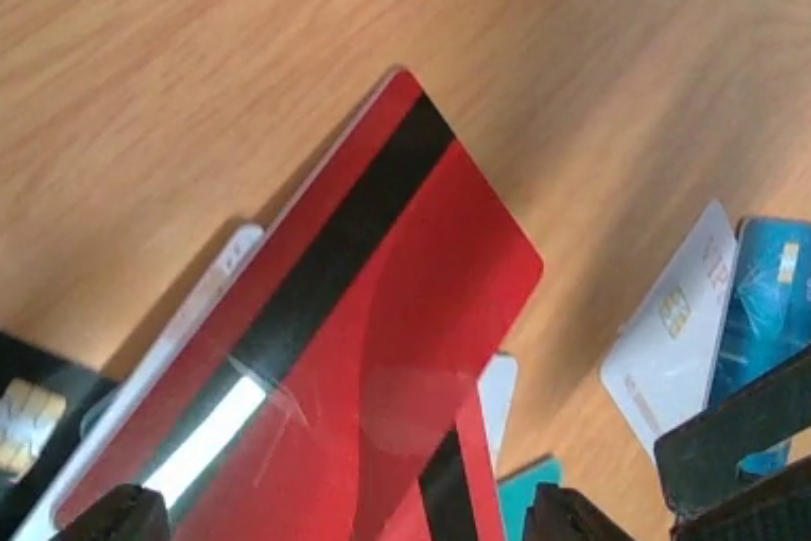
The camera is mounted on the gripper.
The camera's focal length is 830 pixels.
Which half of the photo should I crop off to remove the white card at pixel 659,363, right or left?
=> right
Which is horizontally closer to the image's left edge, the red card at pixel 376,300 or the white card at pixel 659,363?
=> the red card
